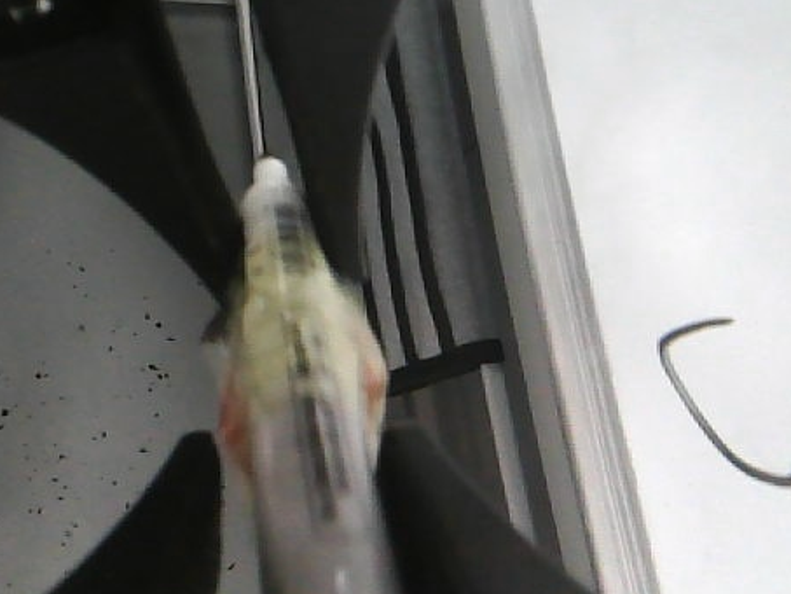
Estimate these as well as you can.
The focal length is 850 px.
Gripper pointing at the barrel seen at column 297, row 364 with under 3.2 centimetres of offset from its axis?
Yes.
